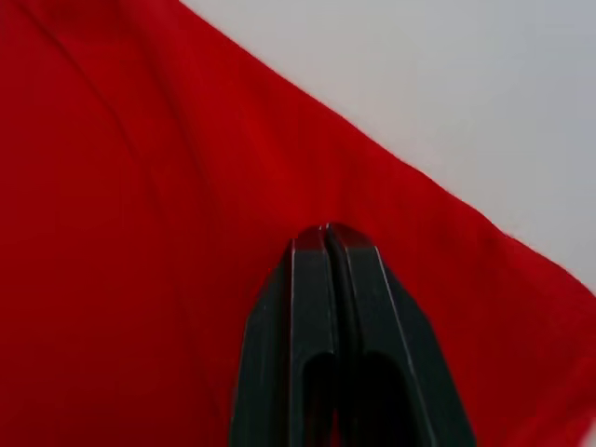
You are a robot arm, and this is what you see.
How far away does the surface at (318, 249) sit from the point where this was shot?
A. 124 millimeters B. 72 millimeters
B
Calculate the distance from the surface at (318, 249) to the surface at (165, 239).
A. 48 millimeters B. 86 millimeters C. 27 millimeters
A
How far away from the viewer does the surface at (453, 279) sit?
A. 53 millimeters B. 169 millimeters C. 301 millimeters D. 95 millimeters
D
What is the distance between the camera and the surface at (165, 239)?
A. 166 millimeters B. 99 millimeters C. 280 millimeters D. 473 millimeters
B
